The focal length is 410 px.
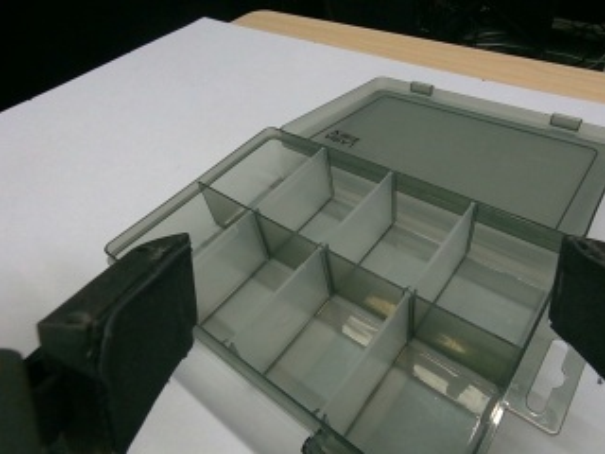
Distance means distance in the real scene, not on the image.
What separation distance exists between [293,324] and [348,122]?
187 mm

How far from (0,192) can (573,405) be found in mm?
415

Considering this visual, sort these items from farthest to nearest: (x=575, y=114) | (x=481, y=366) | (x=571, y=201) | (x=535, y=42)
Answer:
(x=535, y=42) > (x=575, y=114) > (x=571, y=201) > (x=481, y=366)

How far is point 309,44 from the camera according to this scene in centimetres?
46.1

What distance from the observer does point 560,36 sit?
5.342ft

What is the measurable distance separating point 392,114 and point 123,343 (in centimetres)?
30.8

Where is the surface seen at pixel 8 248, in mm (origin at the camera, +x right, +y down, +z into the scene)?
(-202, 15, 298)

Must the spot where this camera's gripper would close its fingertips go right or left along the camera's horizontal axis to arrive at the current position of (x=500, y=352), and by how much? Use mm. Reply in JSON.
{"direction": "right", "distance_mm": 59}

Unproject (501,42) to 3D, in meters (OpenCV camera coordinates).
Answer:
(0.836, -0.773, 1.647)

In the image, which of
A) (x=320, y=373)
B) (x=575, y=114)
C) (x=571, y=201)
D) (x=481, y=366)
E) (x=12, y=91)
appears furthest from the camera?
(x=12, y=91)

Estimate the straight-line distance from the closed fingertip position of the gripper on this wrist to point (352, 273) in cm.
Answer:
8.2

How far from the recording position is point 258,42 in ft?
1.590

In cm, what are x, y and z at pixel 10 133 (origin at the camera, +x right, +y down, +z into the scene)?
(-28.0, -9.0, 41.6)

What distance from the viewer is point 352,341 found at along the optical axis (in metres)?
0.203

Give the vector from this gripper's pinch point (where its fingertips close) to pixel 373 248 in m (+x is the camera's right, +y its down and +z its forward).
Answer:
(0.024, 0.005, 0.130)

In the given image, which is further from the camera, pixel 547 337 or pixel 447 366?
pixel 447 366

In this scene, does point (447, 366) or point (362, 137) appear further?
point (362, 137)

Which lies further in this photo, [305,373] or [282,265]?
[282,265]

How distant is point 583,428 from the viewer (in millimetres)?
159

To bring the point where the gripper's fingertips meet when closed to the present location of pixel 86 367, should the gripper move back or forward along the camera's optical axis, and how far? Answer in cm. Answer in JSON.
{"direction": "back", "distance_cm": 5.4}

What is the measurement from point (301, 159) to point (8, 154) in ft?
0.948

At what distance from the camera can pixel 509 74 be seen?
1.279 ft

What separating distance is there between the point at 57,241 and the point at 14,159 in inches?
5.50

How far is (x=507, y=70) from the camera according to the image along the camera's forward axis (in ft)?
1.298

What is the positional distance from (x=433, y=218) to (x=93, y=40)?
1.023 metres

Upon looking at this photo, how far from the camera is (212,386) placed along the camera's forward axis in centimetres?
20.2

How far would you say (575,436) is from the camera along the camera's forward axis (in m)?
0.158
